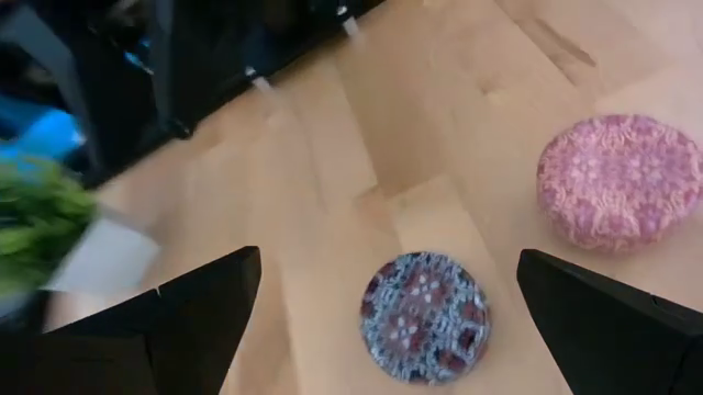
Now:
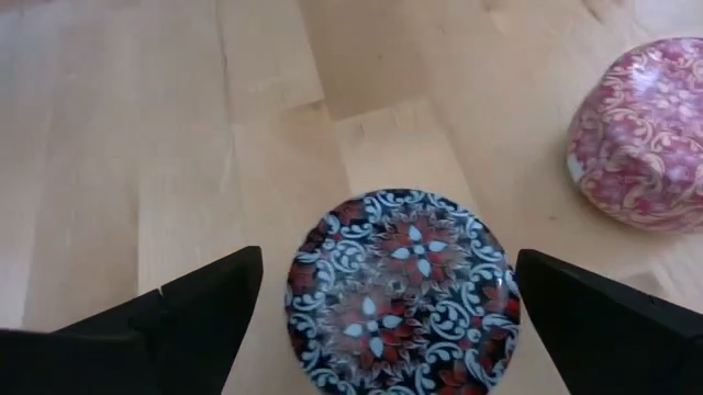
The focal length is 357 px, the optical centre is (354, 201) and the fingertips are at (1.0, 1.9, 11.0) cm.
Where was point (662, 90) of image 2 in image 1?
[575, 162]
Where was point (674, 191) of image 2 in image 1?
[586, 232]
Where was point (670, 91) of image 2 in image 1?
[581, 162]
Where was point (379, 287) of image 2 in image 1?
[405, 311]
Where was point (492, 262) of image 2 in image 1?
[467, 291]
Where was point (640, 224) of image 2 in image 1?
[589, 249]
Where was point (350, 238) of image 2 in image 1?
[389, 286]
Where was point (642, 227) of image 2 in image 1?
[591, 252]
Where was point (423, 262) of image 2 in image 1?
[427, 295]
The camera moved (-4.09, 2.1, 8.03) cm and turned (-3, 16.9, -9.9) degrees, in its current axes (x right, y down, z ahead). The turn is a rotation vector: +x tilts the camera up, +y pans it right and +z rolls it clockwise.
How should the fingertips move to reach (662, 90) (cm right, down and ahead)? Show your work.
Same point in image 1: (575, 162)
Lens distortion: small
With the camera's turn undone = (575, 162) rotated by (3, -16.9, 9.9) degrees = (454, 175)
Shift in x = 454 - 662 = -208 px
Pixels from centre = 454 - 354 = 100 px
Depth = (focal length * move right - pixels from centre * move ahead) / shift = (357 * (-4.09) - 100 * 8.03) / (-208) = (-1460.13 - 803) / (-208) = -2263.13 / (-208) = 10.9 cm
Right of the camera = (x - centre x) * depth / focal length = (662 - 354) * 10.9 / 357 = 9.4 cm
Down from the camera = (y - centre y) * depth / focal length = (90 - 201) * 10.9 / 357 = -3.4 cm
Offset = (right, down, depth) - fingertips = (9.4, -3.4, 10.9) - (1.0, 1.9, 11.0) = (8.4, -5.3, -0.1) cm
Would the fingertips close on that exact spot? no
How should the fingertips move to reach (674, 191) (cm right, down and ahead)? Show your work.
Same point in image 1: (586, 232)
Lens distortion: small
With the camera's turn undone = (586, 232) rotated by (3, -16.9, 9.9) degrees = (451, 236)
Shift in x = 451 - 674 = -223 px
Pixels from centre = 451 - 354 = 97 px
Depth = (focal length * move right - pixels from centre * move ahead) / shift = (357 * (-4.09) - 97 * 8.03) / (-223) = (-1460.13 - 778.91) / (-223) = -2239.04 / (-223) = 10.0 cm
Right of the camera = (x - centre x) * depth / focal length = (674 - 354) * 10.0 / 357 = 9.0 cm
Down from the camera = (y - centre y) * depth / focal length = (191 - 201) * 10.0 / 357 = -0.3 cm
Offset = (right, down, depth) - fingertips = (9.0, -0.3, 10.0) - (1.0, 1.9, 11.0) = (8.0, -2.2, -1.0) cm
Would the fingertips close on that exact spot? no
